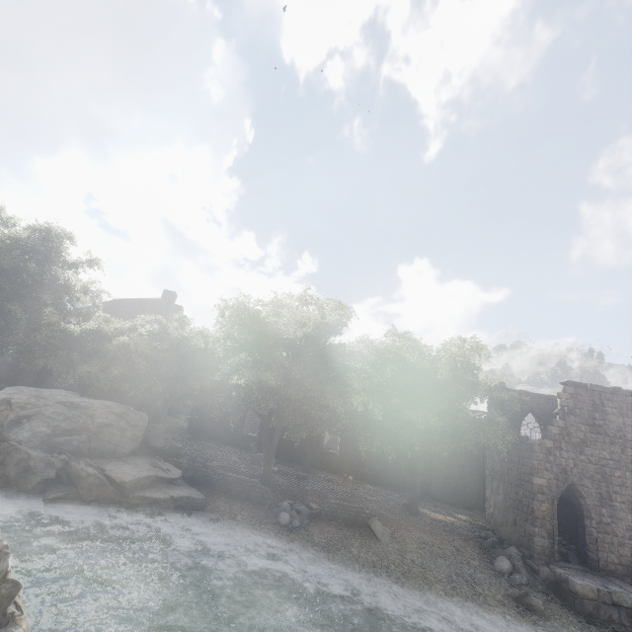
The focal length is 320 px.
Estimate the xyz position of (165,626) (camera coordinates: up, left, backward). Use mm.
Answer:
(-8699, 4218, -8852)

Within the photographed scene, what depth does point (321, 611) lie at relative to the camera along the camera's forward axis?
34.7 ft

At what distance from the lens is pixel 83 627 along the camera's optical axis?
8.20m

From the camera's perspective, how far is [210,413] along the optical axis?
32.7m

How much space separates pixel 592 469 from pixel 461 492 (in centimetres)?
1470

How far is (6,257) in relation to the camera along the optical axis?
18453 mm

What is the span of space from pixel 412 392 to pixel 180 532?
46.5ft

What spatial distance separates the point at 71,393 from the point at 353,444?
946 inches

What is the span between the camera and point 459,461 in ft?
101

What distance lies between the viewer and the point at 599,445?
18.0m

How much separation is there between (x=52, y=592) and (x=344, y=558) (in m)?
10.3

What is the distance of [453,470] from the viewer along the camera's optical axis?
3041cm

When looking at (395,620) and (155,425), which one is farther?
(155,425)

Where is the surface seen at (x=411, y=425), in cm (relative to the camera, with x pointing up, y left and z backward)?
(-685, -598, -1984)

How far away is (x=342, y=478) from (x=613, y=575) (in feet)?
55.5

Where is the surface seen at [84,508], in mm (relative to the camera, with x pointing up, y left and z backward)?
(-7398, 8920, -12172)

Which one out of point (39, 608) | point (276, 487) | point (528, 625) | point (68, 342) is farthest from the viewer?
point (68, 342)

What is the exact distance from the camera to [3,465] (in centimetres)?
1178

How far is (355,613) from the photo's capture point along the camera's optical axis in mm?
10859

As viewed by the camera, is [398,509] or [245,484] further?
[398,509]

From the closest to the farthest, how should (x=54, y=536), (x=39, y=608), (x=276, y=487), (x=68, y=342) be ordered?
1. (x=39, y=608)
2. (x=54, y=536)
3. (x=276, y=487)
4. (x=68, y=342)

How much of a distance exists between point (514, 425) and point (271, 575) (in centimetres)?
2044

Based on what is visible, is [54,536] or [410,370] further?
[410,370]
